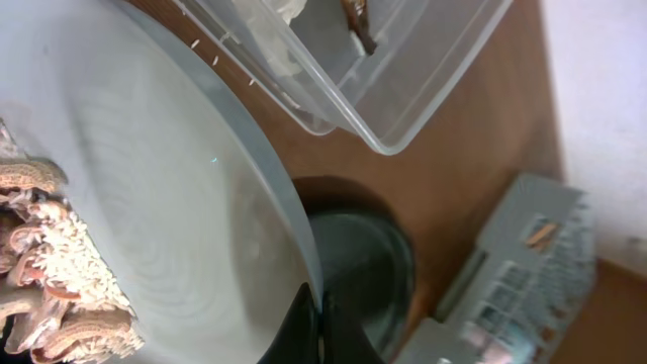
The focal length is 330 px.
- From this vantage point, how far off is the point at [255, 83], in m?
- 0.255 metres.
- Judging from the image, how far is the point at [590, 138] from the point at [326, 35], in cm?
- 61.7 centimetres.
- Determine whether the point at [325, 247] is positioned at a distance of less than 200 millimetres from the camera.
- No.
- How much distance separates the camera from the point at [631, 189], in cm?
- 66.8 centimetres.
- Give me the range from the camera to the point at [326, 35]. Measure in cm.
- 25.8 centimetres.
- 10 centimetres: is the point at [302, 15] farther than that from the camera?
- Yes.
